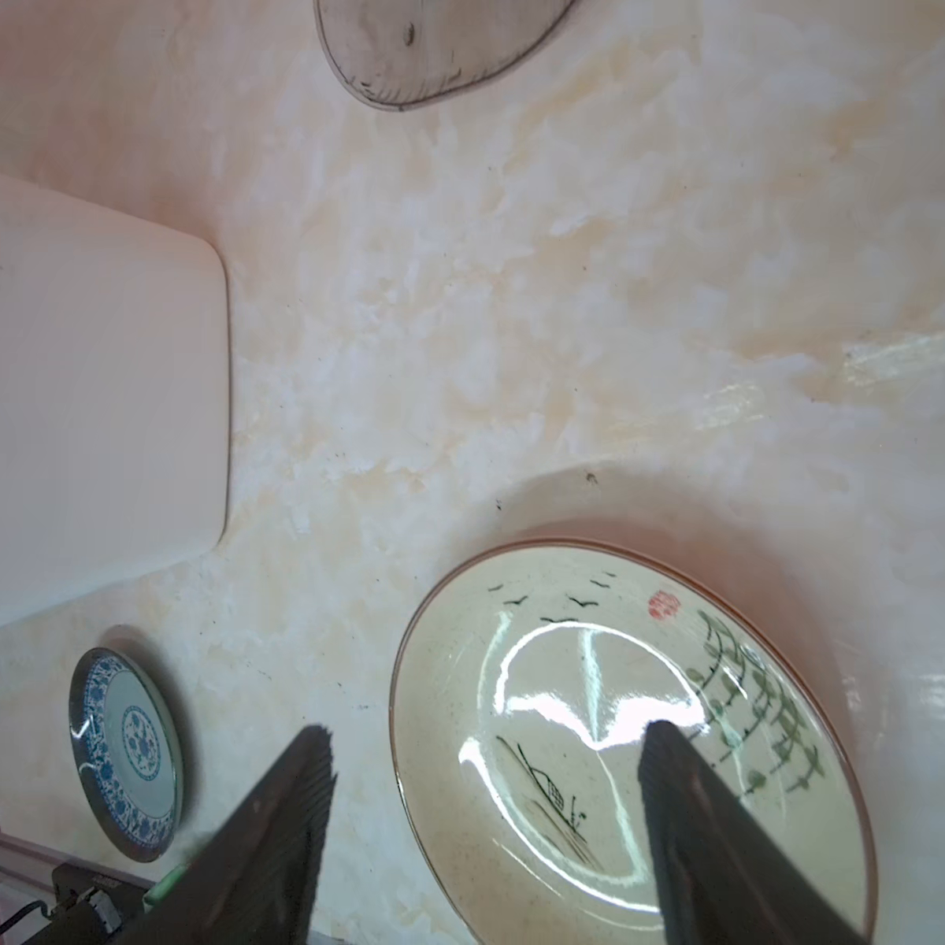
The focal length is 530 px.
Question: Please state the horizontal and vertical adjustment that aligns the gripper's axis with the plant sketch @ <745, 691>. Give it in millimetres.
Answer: Shift 89 mm right and 57 mm down.

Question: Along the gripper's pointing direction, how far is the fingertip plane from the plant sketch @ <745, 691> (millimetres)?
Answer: About 66 mm along the axis.

